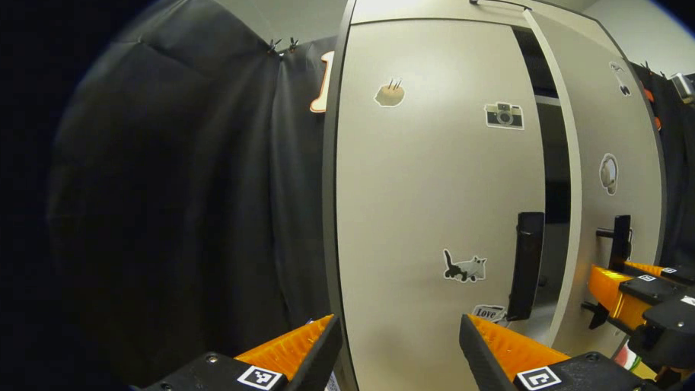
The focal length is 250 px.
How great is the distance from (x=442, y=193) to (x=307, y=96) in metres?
1.009

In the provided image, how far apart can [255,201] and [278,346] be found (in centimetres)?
102.8

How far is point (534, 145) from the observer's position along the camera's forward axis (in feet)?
0.726

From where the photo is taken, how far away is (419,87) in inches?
10.52

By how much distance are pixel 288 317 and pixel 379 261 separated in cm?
106.2

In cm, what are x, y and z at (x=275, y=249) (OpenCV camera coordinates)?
(-34.5, 27.9, 108.8)

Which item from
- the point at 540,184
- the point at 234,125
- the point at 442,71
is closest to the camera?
the point at 540,184

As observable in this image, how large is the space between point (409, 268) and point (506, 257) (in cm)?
11.8

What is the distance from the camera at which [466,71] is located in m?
0.248

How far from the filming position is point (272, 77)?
1.132m

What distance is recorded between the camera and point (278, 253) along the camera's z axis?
108.5cm

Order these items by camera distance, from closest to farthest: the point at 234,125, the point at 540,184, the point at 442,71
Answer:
the point at 540,184 → the point at 442,71 → the point at 234,125

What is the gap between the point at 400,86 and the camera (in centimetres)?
27.4

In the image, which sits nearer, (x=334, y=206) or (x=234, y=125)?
(x=334, y=206)

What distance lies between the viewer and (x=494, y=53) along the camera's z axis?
0.235 metres

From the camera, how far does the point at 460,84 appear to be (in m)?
0.251

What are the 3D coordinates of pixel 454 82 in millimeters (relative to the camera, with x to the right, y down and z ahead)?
(123, -165, 254)

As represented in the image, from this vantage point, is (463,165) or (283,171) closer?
(463,165)

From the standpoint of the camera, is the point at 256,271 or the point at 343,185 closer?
the point at 343,185

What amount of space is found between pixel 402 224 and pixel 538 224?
0.499 feet

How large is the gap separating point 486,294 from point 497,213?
0.377 feet

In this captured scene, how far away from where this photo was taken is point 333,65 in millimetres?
303

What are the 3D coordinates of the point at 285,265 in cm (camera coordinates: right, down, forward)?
(-30.0, 36.1, 107.3)
